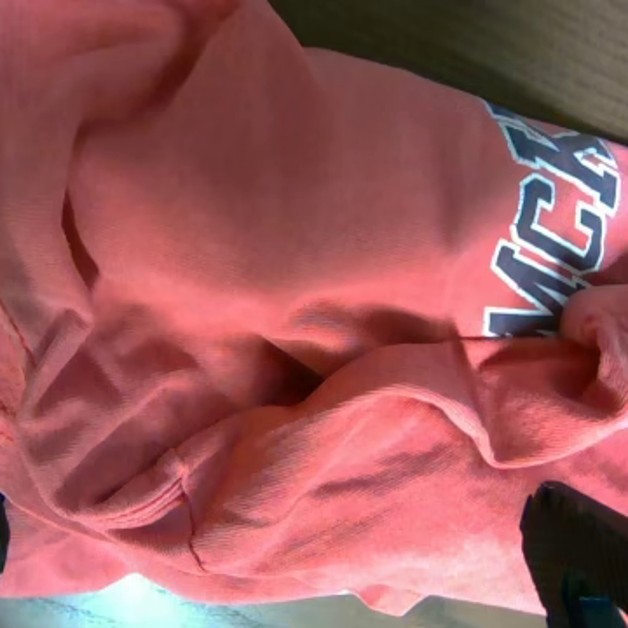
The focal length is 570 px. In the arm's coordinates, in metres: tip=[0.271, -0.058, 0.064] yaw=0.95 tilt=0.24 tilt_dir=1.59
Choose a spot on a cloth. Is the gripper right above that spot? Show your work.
Cloth: at (341, 306)
Where the gripper would land: (223, 395)
Error right in the picture: about 0.026 m
Error up in the picture: about 0.024 m
Picture right, in the arm's axes = (cos(yaw), sin(yaw)) = (cos(0.95), sin(0.95)) = (0.582, 0.813)
Picture up, in the arm's axes = (-sin(yaw), cos(yaw)) = (-0.813, 0.582)
Move = error right * picture right + error up * picture up = 0.026 * (0.582, 0.813) + 0.024 * (-0.813, 0.582) = (-0.004, 0.035) m
Goal = tip + move = (0.271, -0.058) + (-0.004, 0.035) = (0.267, -0.023) m
Distance to move = sqrt((-0.004)^2 + 0.035^2) = 0.035 m
Lined up (within 0.02 m)? 0.035 >= 0.02, so no
